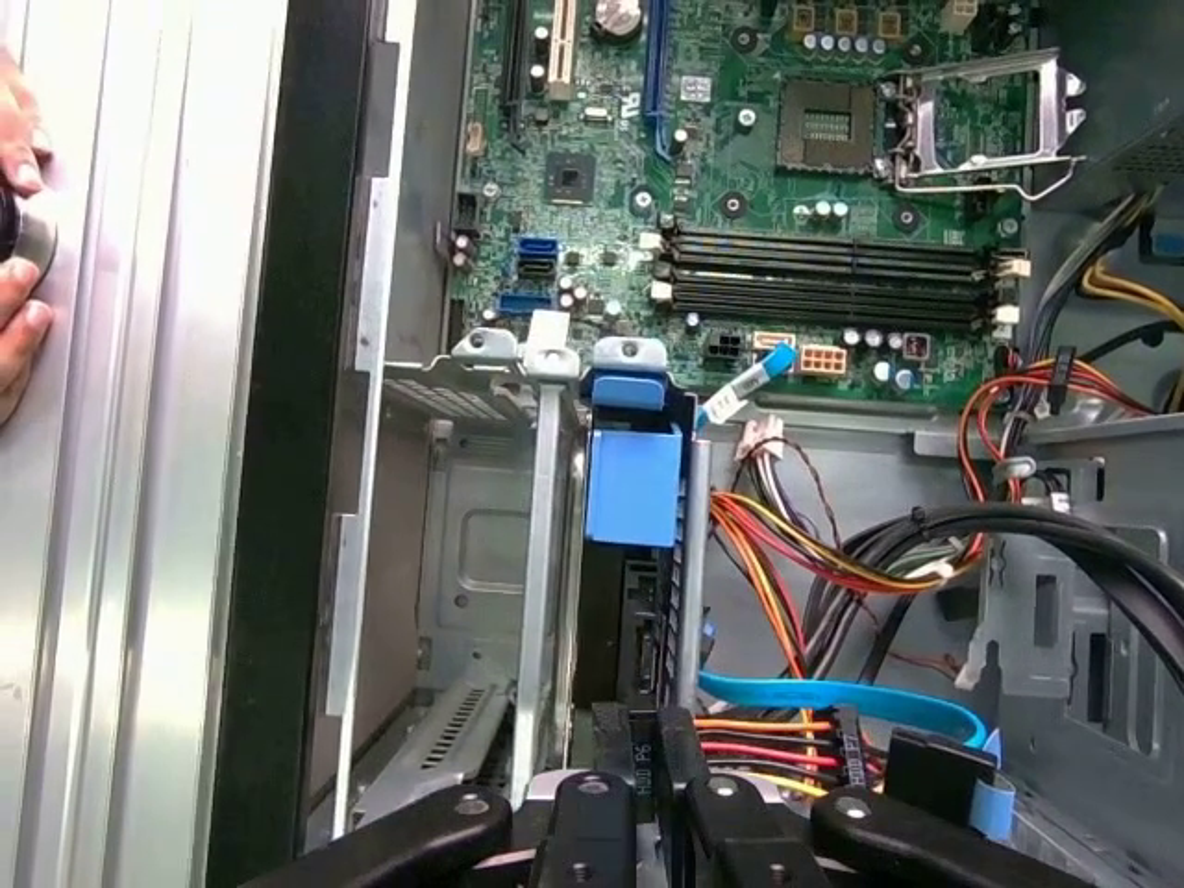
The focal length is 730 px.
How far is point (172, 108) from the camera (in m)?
0.34
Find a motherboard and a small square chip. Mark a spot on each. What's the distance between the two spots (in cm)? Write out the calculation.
Motherboard: at (676, 161), depth ≈ 32.3 cm
Small square chip: at (568, 184), depth ≈ 32.2 cm
Gap in the image plane ≈ 4.8 cm
Depth gap = 32.3 − 32.2 = 0.1 cm
Total distance = √(gap in the image plane² + depth gap²) = √(4.8² + 0.1²) = 4.8 cm
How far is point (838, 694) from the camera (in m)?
0.21
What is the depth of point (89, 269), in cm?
34.3
